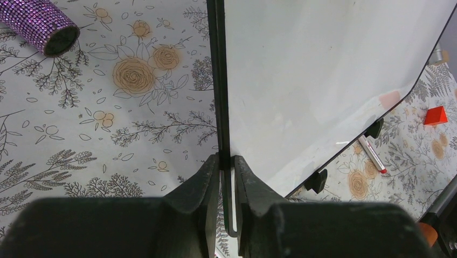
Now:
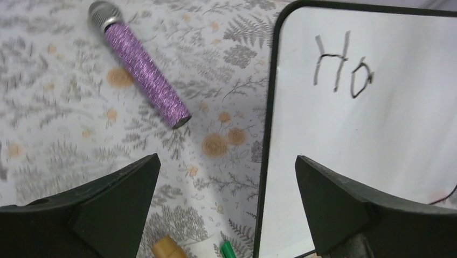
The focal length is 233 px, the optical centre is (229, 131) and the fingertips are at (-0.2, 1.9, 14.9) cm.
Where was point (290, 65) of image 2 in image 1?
out of view
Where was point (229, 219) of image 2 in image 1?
[179, 176]
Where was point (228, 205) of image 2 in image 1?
[173, 157]
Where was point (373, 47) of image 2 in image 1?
out of view
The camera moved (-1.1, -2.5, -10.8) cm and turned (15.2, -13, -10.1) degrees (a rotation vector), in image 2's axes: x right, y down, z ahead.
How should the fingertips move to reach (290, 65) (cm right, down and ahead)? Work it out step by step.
In image 1: out of view, so can't triangulate
Depth by eye ≈ 18.7 cm
Right of the camera = (x - centre x) · depth / focal length = (290 - 229) · 18.7 / 233 = 4.9 cm
Down from the camera = (y - centre y) · depth / focal length = (65 - 131) · 18.7 / 233 = -5.3 cm
From the fingertips = (right, down, depth) - fingertips = (4.9, -5.3, 18.7) - (-0.2, 1.9, 14.9) = (5.1, -7.2, 3.8) cm
If I closed now, would that point be between the fingertips? no
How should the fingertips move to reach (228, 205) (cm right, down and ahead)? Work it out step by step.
In image 1: (173, 157)
Lens distortion: small
Without the rotation = (173, 157) rotated by (-15.2, 13, 10.1) degrees = (216, 215)
Parallax in x = 216 - 228 = -12 px
Pixels from centre = 216 - 229 = -13 px
Depth = (focal length · move right - pixels from centre · move ahead) / parallax = (233 · (-1.1) - (-13) · (-10.8)) / (-12) = (-256.3 - 140.4) / (-12) = -396.7 / (-12) = 33.1 cm
Right of the camera = (x - centre x) · depth / focal length = (228 - 229) · 33.1 / 233 = -0.1 cm
Down from the camera = (y - centre y) · depth / focal length = (205 - 131) · 33.1 / 233 = 10.5 cm
From the fingertips = (right, down, depth) - fingertips = (-0.1, 10.5, 33.1) - (-0.2, 1.9, 14.9) = (0.1, 8.6, 18.2) cm
If I closed now, would that point be between the fingertips? no
